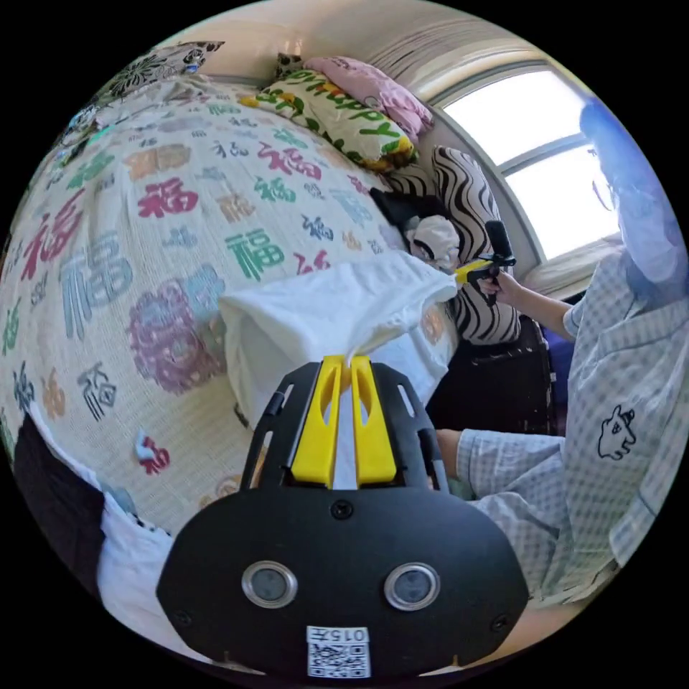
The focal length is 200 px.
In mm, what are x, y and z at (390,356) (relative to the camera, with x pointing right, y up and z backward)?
(94, -8, -433)

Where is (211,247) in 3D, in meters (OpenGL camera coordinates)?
(-0.213, 0.165, -0.249)

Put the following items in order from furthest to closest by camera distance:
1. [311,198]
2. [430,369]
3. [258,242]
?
[430,369], [311,198], [258,242]

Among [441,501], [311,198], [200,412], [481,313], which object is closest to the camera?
[441,501]

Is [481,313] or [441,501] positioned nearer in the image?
[441,501]

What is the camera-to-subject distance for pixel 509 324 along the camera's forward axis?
2.089 feet

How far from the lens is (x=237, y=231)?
0.920 feet

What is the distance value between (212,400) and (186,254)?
0.218 m

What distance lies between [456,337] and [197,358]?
0.806 meters

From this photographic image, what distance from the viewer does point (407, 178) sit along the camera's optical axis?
0.753 m

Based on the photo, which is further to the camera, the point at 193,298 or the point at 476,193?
the point at 476,193

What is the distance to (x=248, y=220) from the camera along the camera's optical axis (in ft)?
0.970

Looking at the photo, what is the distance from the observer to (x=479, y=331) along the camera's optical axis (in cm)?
66.3

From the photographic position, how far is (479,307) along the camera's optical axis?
25.22 inches

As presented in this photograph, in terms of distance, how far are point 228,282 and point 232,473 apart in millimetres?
267

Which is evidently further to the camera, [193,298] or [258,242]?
[258,242]

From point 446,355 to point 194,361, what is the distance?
664 millimetres

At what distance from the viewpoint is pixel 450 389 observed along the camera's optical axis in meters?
0.864

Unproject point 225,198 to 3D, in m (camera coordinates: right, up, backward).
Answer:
(-0.232, 0.292, -0.273)

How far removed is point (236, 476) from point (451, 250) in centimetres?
82.3

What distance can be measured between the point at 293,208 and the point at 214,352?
0.342 metres

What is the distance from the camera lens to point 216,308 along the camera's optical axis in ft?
0.794

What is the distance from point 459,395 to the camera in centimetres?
84.3
